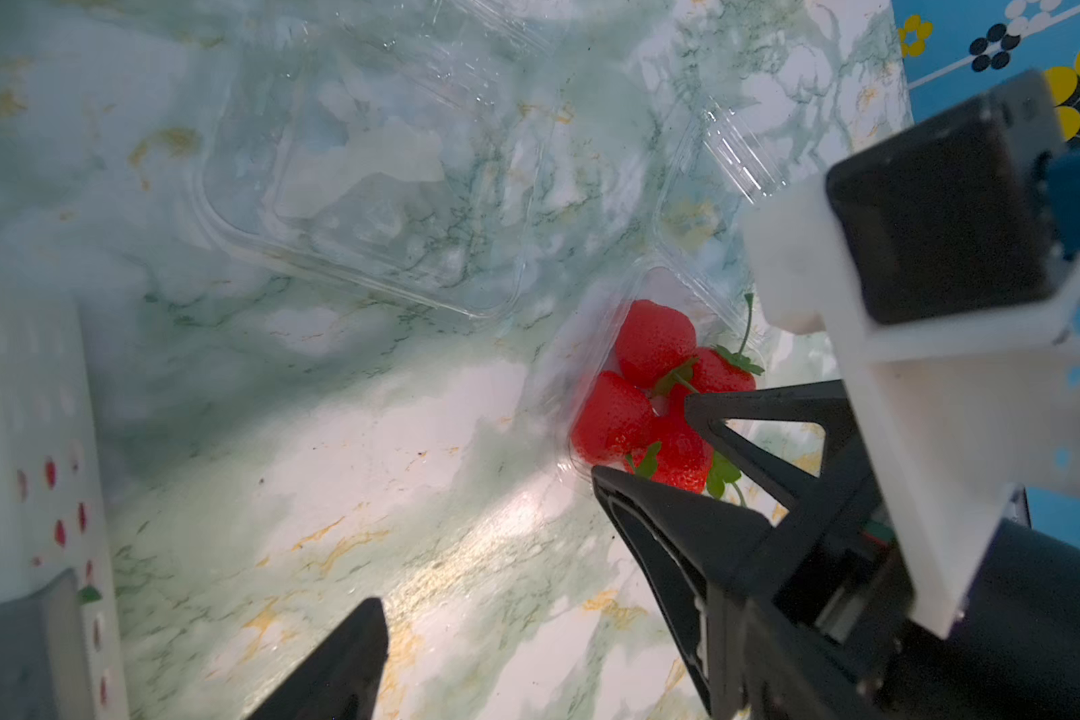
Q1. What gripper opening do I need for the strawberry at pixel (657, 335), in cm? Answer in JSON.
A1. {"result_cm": 3.3}

